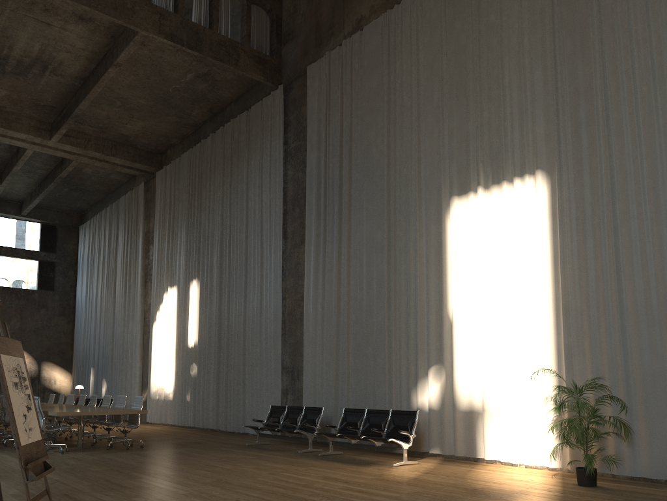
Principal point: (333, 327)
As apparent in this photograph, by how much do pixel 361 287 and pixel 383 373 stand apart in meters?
1.82

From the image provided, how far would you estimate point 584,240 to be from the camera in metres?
7.96

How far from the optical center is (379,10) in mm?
11886

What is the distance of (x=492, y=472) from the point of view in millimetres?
8092

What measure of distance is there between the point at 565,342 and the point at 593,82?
12.0ft

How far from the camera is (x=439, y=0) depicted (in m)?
10.4

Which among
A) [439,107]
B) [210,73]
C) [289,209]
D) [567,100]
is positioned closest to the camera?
[567,100]

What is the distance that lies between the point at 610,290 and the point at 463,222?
2.81m

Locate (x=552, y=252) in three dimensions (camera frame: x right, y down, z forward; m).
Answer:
(3.20, -1.11, 8.38)

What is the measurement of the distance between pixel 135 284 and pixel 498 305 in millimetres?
15457

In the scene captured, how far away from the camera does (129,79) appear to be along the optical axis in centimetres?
1524

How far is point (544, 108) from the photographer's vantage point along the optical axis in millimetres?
8639

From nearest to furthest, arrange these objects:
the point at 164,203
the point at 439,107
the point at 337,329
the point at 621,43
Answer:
the point at 621,43 < the point at 439,107 < the point at 337,329 < the point at 164,203

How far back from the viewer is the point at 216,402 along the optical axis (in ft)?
50.9

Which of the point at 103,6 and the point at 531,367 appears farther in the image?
the point at 103,6

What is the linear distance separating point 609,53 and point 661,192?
2.21 metres

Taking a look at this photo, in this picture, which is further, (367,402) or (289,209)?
(289,209)

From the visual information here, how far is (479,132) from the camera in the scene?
943cm

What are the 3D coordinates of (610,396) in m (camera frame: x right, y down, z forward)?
(3.35, 0.83, 6.93)

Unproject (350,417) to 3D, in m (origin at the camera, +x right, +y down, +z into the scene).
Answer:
(0.30, 1.61, 10.28)

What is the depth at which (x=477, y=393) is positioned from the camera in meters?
9.17

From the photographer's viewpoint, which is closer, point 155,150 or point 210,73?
point 210,73

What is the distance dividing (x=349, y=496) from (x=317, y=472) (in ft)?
6.15
